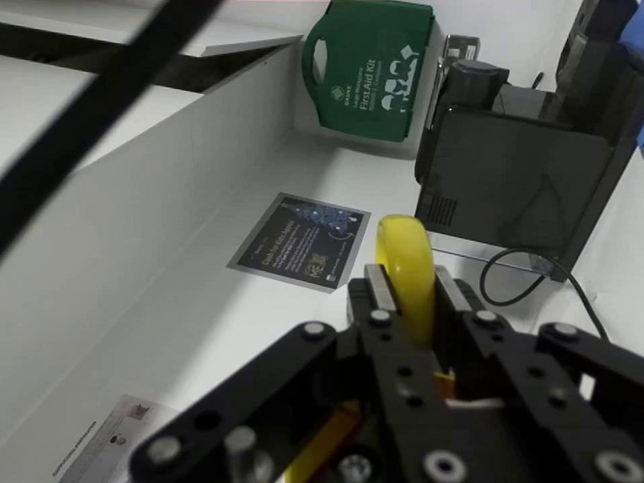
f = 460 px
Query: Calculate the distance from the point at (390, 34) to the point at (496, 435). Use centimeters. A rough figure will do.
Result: 119
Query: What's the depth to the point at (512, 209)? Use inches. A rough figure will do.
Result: 26
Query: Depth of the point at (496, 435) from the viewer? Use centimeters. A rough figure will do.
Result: 9
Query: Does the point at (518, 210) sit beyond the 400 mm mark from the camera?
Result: yes
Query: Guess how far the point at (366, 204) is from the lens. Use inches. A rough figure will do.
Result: 44
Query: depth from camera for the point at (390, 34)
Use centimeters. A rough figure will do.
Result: 114
